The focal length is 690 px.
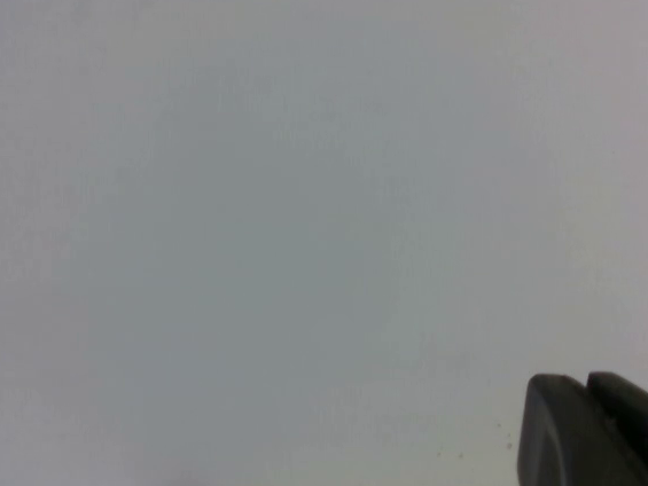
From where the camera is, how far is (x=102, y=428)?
1.993 ft

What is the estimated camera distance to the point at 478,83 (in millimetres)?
542

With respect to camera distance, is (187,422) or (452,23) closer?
(452,23)

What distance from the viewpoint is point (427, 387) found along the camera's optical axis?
614 mm

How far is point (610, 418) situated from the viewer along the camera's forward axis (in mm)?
94

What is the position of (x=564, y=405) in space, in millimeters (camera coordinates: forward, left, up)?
(98, -33, -23)

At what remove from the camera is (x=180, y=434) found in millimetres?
614

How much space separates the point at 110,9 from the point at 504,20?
292 millimetres

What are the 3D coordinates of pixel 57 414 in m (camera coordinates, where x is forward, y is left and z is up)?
(0.600, 0.232, -0.150)

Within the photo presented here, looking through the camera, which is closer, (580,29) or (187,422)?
(580,29)

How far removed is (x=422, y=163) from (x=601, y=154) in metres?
0.143

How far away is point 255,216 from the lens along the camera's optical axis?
1.844ft

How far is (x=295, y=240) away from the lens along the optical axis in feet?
1.869

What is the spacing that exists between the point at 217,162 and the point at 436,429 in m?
0.306

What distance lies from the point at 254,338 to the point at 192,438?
11.1cm

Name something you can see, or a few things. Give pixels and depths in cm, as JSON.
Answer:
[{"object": "wall", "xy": [286, 195], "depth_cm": 55.9}]

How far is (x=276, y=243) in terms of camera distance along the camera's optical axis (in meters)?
0.570
